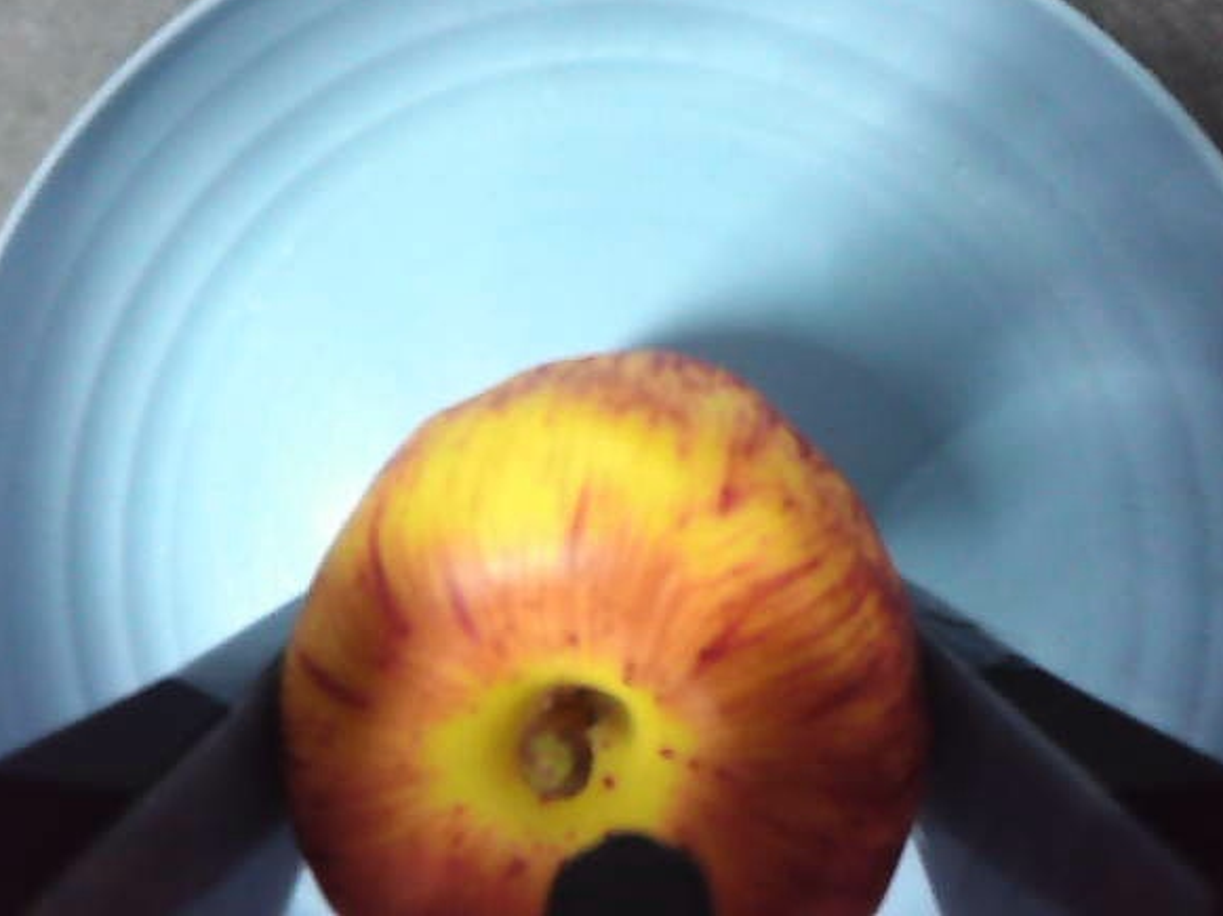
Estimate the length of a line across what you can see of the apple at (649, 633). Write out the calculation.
Actual size ≈ 5.9 cm
Opposite edges: (293, 633), (912, 633)
Apparent size = 912 − 293 = 619 px
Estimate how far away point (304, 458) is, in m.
0.16
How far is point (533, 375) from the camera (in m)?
0.10
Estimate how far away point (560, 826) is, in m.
0.08
